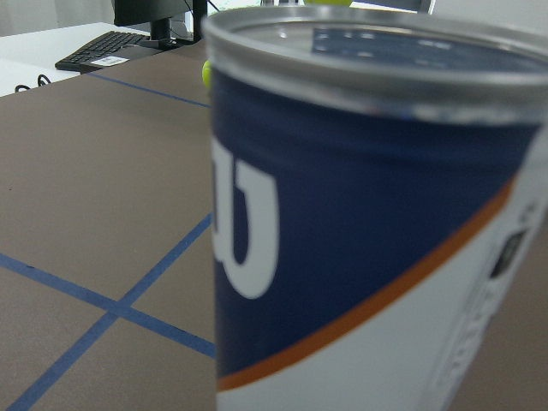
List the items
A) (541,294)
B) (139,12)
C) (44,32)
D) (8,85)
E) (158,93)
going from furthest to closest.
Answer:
(44,32), (139,12), (8,85), (158,93), (541,294)

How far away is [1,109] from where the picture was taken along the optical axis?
0.531 m

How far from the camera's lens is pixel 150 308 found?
0.923ft

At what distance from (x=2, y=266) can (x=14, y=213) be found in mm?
72

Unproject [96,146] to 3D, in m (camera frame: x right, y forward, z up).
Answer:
(-0.212, 0.474, 0.072)

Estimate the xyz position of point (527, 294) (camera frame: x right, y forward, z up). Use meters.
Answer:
(0.219, 0.342, -0.075)

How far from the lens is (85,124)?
1.713 ft

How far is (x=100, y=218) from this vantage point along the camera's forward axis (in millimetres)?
361

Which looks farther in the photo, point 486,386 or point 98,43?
point 98,43

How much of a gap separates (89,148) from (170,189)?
13.2 cm

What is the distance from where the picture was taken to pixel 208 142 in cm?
52.0

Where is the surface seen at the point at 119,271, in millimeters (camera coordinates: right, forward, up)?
(-120, 308, -50)

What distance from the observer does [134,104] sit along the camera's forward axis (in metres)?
0.603

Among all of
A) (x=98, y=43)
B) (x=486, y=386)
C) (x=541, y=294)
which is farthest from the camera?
(x=98, y=43)

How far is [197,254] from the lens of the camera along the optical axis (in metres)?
0.335

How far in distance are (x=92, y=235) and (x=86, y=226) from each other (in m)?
0.014

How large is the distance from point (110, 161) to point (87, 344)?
0.250m

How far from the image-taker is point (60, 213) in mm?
360

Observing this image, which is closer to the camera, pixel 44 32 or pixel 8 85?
pixel 8 85

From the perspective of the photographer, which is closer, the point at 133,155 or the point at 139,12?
the point at 133,155

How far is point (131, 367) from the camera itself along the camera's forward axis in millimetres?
241

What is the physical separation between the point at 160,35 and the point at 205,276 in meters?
1.105

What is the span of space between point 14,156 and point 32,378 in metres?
0.296
